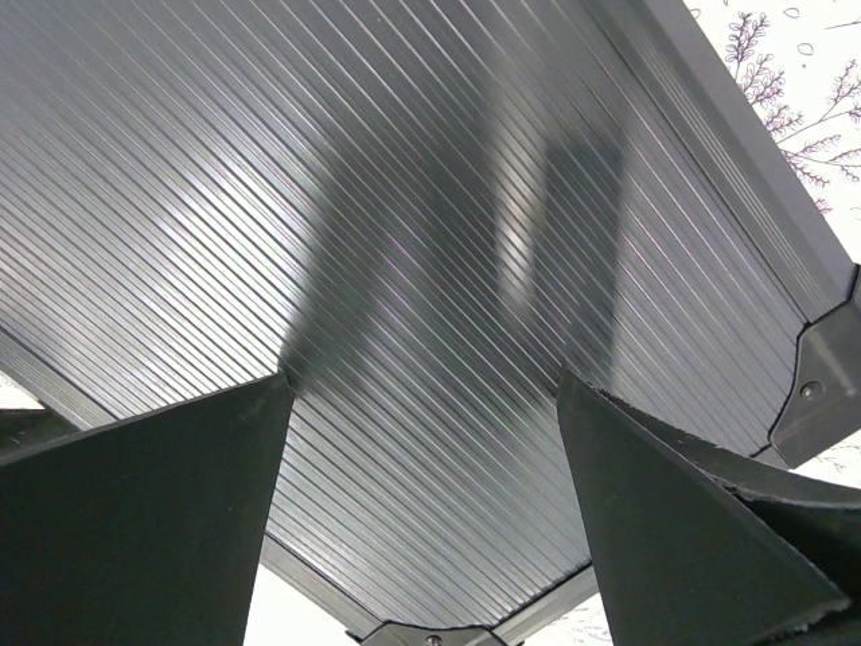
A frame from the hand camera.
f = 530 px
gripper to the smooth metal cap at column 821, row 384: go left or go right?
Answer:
right
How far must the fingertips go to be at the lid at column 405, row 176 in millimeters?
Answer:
57 mm
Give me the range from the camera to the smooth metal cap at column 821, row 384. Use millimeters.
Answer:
152 mm
